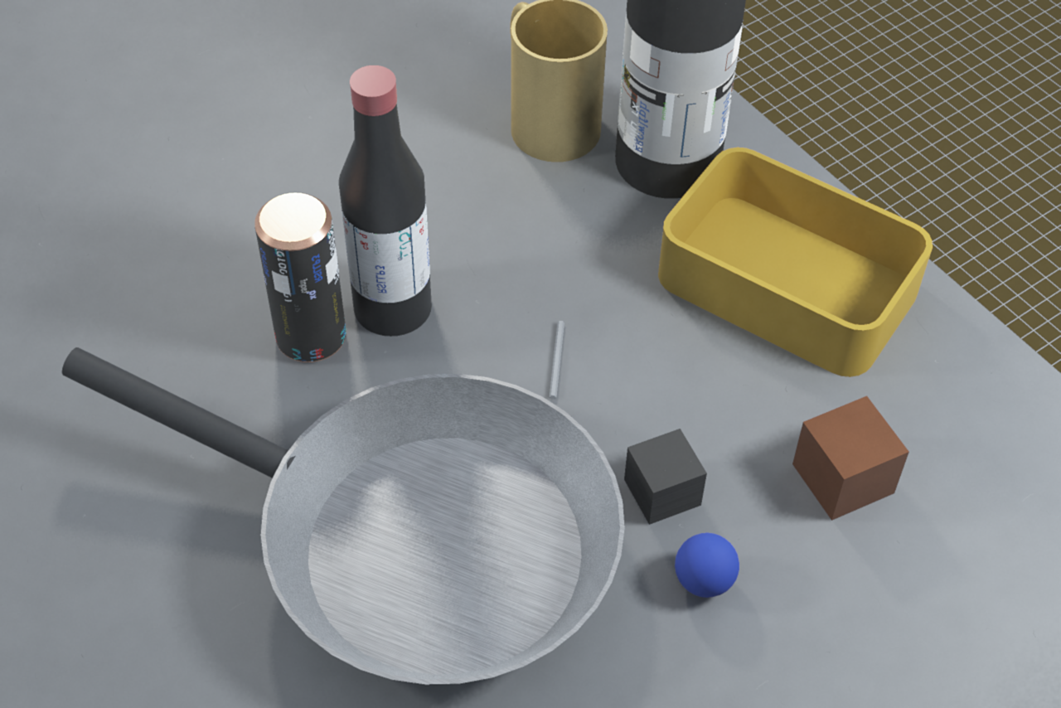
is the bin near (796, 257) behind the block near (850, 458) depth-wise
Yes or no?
yes
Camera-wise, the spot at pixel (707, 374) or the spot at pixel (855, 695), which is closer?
the spot at pixel (855, 695)
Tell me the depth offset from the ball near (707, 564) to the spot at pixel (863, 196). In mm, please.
1308 mm
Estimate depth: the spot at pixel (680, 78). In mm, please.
1196 mm
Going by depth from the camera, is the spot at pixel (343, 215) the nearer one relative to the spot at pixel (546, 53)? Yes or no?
yes
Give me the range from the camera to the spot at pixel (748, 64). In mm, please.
2525 mm
